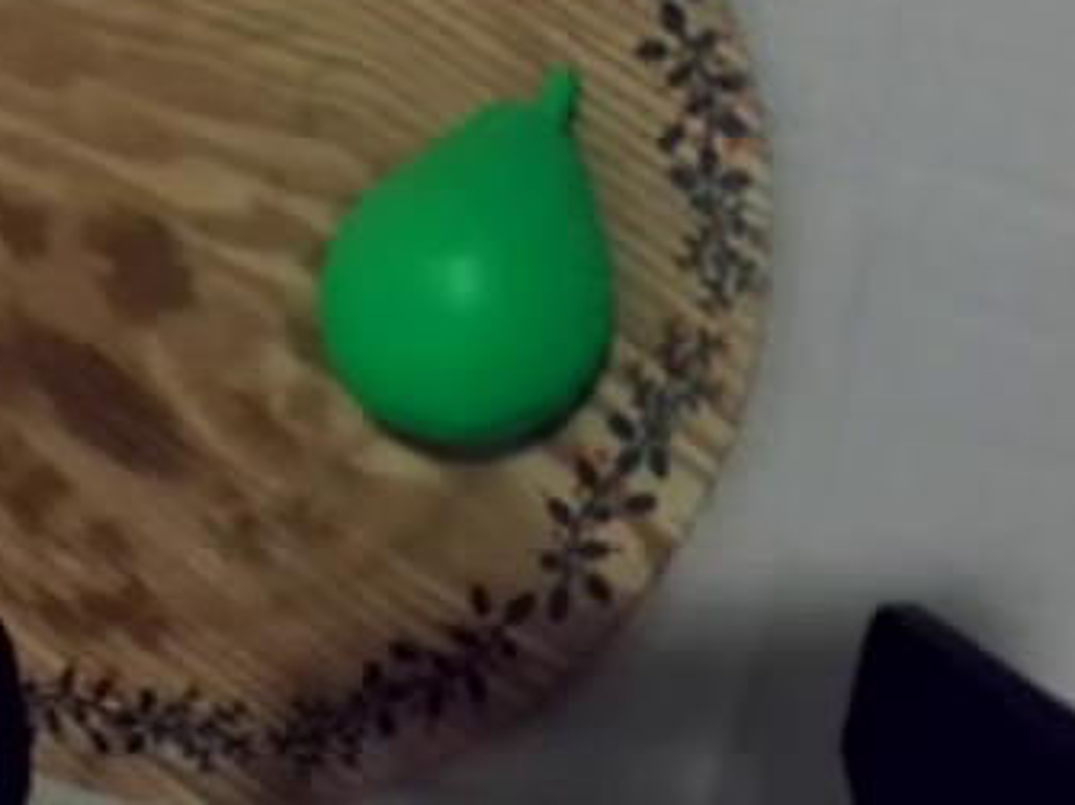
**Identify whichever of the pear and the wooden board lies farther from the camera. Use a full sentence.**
Of the pear and the wooden board, the one farther from the camera is the wooden board.

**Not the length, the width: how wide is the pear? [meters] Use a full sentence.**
A grasp on the pear requires a jaw opening of about 0.068 meters.

